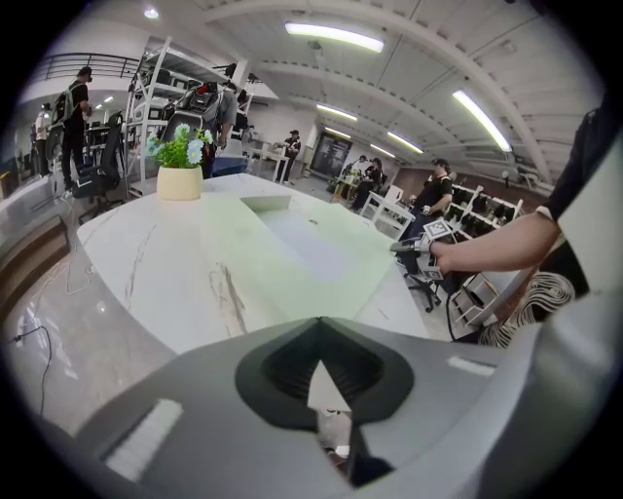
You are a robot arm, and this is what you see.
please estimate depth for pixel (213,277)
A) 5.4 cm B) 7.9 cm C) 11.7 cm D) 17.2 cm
D

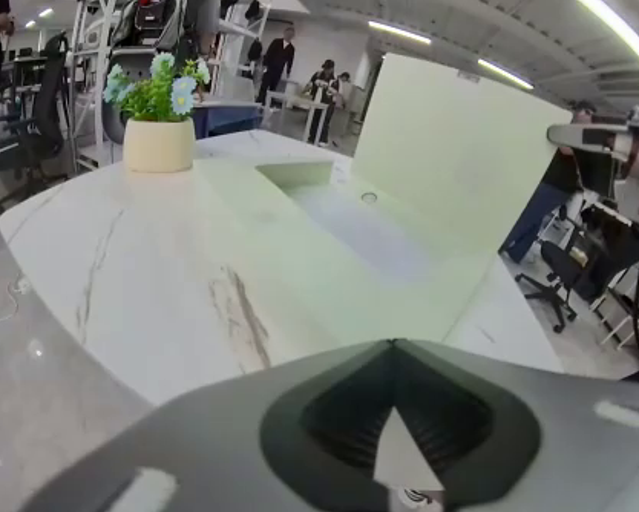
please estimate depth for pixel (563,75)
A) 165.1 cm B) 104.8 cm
A

